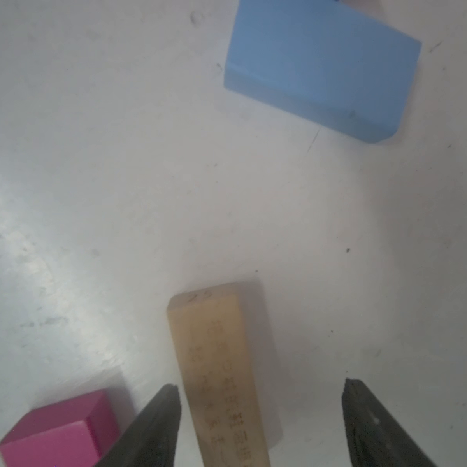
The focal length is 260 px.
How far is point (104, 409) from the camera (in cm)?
9.8
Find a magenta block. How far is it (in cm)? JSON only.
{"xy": [66, 433], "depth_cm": 8.9}
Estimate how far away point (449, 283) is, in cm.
11.8
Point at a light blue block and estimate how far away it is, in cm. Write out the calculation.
Location: (315, 59)
Opposite edges: (234, 26), (408, 94)
Size in the image = √((408 − 234)² + (94 − 26)²) = 187 px
Real size ≈ 6.0 cm
Depth = focal length × real size ÷ size in the image = 260 × 6.0 ÷ 187 = 8.3 cm
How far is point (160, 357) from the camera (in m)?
0.102
